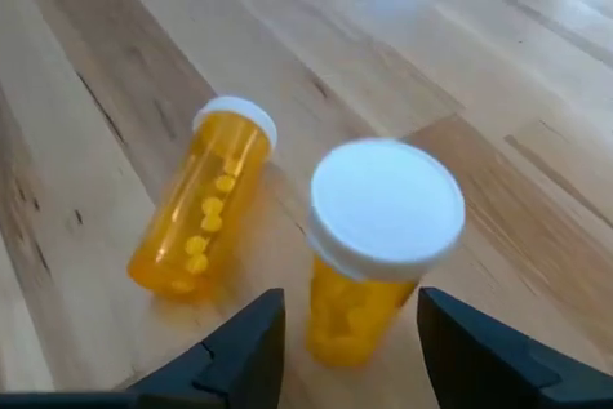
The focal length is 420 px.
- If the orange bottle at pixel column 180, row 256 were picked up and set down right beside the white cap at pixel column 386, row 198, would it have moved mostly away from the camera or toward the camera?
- Toward the camera
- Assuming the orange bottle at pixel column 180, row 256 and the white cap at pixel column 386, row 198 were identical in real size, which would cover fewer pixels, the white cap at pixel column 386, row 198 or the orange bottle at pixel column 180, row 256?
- The orange bottle
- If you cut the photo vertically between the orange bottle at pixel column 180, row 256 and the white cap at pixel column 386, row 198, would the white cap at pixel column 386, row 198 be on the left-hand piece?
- No
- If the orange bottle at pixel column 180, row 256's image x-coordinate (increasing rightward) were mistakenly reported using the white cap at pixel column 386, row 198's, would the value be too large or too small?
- Too large
